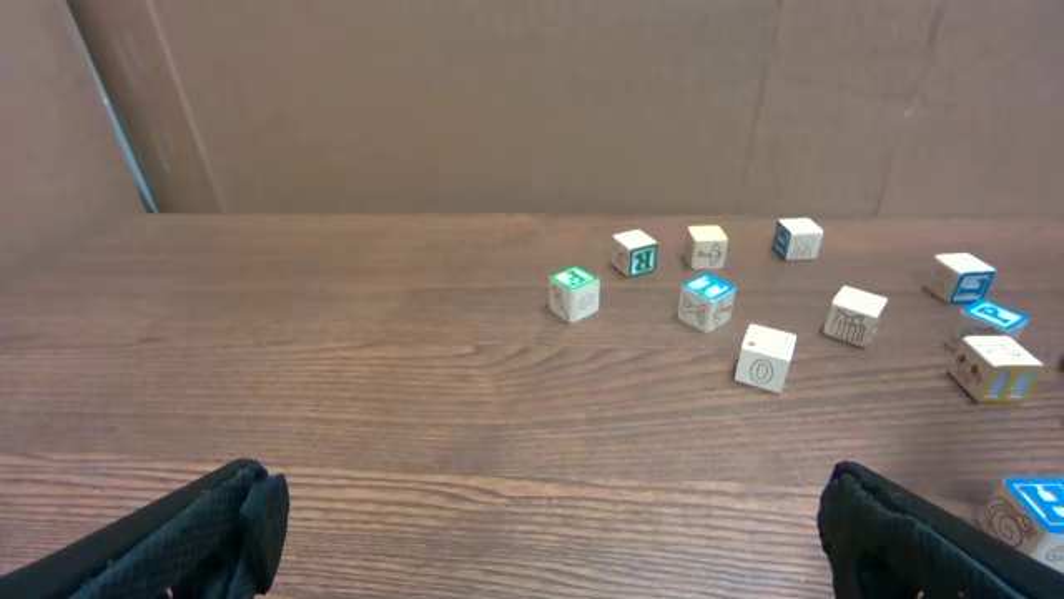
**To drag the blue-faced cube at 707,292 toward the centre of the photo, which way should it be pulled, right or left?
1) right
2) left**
2

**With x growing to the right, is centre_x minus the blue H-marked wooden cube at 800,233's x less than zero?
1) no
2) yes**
2

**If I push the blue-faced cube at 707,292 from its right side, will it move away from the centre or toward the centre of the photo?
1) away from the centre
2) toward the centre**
2

